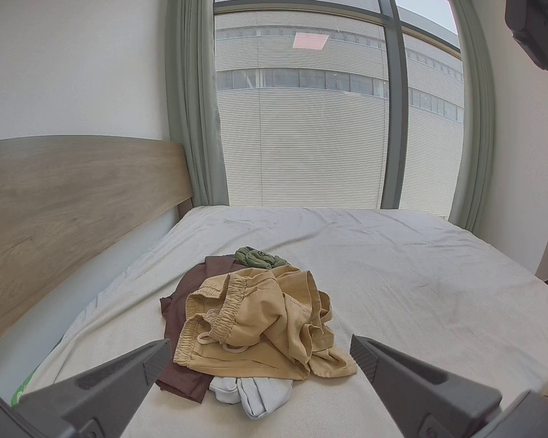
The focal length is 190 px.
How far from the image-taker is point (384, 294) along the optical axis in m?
0.497

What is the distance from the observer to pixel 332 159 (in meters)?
1.480

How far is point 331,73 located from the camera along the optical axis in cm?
129.8

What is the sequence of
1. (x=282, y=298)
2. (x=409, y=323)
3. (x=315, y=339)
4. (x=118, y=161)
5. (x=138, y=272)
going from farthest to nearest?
(x=118, y=161) > (x=138, y=272) > (x=409, y=323) > (x=315, y=339) > (x=282, y=298)

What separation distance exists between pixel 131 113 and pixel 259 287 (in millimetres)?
1034

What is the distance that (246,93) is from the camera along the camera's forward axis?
1310 millimetres

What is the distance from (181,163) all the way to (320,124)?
3.409 ft

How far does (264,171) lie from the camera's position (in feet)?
4.817

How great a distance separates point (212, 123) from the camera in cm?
120.1

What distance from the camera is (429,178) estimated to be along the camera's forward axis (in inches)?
57.84

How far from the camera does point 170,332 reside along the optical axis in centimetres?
32.3

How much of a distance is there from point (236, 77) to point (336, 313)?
5.217 ft

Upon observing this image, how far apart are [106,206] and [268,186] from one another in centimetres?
111.4

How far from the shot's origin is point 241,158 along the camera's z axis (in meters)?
1.433

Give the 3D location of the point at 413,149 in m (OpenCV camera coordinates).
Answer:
(1.150, -0.595, 1.408)

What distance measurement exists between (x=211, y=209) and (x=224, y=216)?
175mm

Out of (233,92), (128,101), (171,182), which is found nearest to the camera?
(128,101)

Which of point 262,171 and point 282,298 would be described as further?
point 262,171

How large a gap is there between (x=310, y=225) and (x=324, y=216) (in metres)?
0.214

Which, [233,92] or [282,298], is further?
[233,92]

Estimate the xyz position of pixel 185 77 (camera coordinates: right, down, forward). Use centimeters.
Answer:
(-56.0, -96.4, 108.4)

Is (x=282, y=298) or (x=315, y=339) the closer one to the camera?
(x=282, y=298)

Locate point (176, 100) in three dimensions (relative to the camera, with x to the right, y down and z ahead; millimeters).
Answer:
(-641, -831, 1144)
